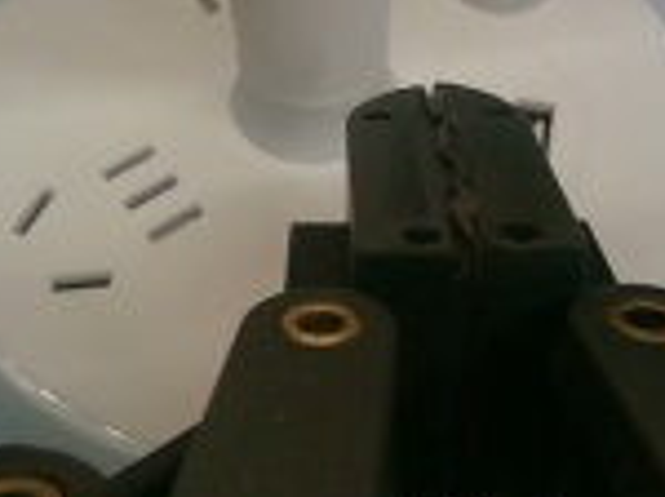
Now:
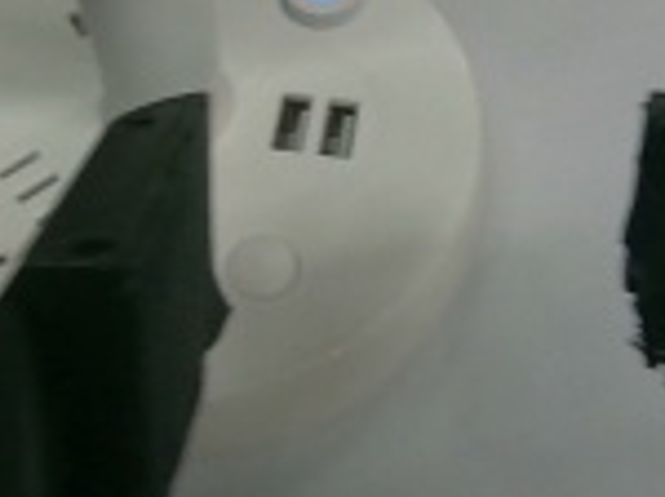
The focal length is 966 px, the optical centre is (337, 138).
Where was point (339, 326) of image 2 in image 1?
hidden
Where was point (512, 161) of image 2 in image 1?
out of view
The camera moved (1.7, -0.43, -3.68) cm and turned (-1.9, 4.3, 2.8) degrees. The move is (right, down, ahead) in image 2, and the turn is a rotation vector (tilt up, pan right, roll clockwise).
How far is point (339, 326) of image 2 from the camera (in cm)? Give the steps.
In image 1: hidden, so can't triangulate
Estimated depth ≈ 15.7 cm
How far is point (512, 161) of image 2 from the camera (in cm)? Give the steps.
In image 1: out of view, so can't triangulate
Estimated depth ≈ 21.2 cm
